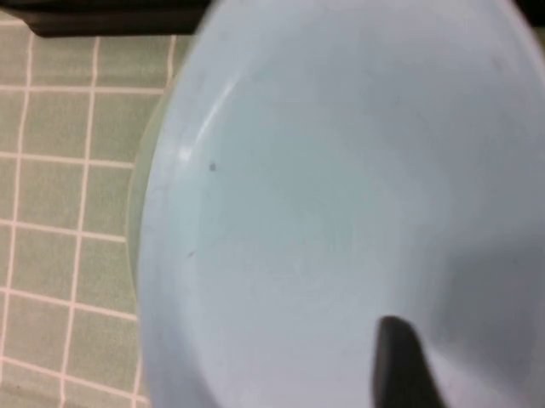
Give me the depth of the spot at <147, 83>. Give it in inches. No need to be exact. Just the number.
=> 11
Camera-to-spot at <106, 247> range (inches)? No need to be exact. Just the number.
=> 11
Find the depth of the spot at <111, 124>. Give it in inches. No need to be exact. Just the number.
=> 11
Estimate the distance between the camera and the spot at <138, 349>. Give it in inches. No need to be exact. Just the number.
=> 11
